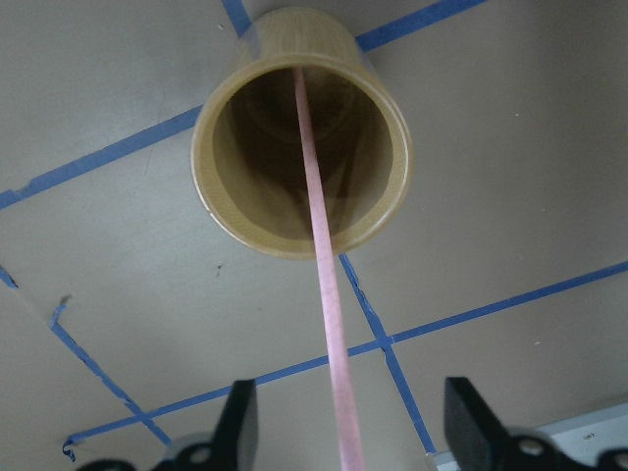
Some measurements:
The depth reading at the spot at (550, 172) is 31.8 cm.
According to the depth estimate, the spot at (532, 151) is 30.9 cm from the camera.
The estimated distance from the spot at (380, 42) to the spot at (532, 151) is 13.0 cm.
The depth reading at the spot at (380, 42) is 26.6 cm.
